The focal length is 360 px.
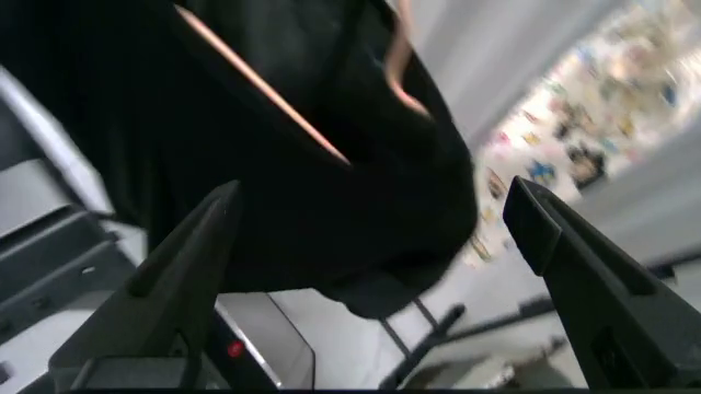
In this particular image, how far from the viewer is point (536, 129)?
0.579 meters

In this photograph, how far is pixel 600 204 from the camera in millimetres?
1231

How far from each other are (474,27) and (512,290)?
0.996 metres

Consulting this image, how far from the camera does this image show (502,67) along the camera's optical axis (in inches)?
51.50

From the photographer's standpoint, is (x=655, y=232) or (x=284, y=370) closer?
(x=284, y=370)

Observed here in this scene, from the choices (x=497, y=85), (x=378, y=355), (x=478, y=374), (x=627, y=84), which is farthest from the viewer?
(x=497, y=85)

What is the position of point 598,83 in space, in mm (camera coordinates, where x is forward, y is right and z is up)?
(489, 355, 158)

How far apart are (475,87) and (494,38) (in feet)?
0.639

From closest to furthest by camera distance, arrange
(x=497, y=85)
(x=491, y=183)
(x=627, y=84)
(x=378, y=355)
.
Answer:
(x=627, y=84) < (x=491, y=183) < (x=378, y=355) < (x=497, y=85)

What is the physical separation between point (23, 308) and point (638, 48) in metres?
0.684

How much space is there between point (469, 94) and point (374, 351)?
3.497 ft

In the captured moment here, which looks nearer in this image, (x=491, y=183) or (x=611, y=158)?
(x=611, y=158)

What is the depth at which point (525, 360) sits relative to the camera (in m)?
0.662

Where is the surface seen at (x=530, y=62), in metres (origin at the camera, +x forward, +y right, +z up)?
(1.226, 0.647, 0.467)

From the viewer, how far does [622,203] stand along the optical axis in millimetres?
1175

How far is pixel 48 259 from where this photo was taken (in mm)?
267

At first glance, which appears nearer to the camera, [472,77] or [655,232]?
[655,232]

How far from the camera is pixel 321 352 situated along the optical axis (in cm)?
101.3

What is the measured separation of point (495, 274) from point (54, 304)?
1.333 meters

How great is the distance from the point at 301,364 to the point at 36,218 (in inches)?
24.36

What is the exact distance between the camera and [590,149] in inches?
19.38

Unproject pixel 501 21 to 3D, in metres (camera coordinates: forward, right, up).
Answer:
(1.238, 0.549, 0.619)

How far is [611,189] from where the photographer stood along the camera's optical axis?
1182mm
